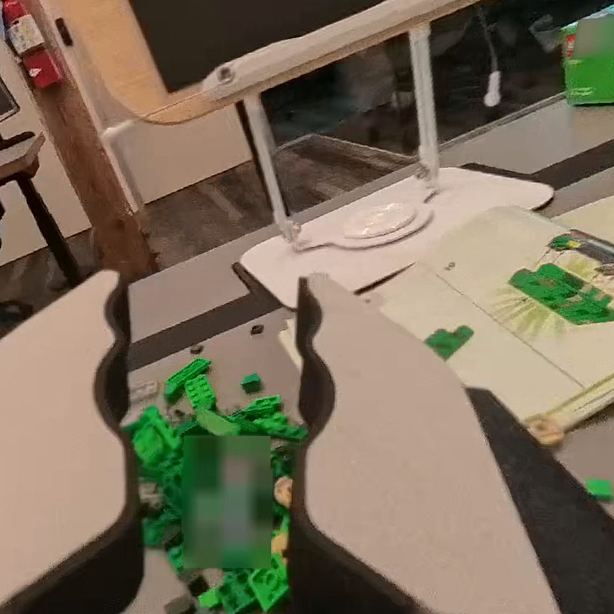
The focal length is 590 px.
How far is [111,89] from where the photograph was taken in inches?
15.51

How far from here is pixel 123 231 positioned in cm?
247.2

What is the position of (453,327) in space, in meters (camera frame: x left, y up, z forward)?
(-0.078, -0.013, 0.359)

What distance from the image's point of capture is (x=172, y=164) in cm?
381.5

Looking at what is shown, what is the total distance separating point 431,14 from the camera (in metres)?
0.456

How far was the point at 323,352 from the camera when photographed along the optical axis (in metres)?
0.103

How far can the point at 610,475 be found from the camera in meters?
0.250

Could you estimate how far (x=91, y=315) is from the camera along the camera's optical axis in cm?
10.5

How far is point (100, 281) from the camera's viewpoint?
11.6cm

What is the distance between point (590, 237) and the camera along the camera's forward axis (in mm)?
368
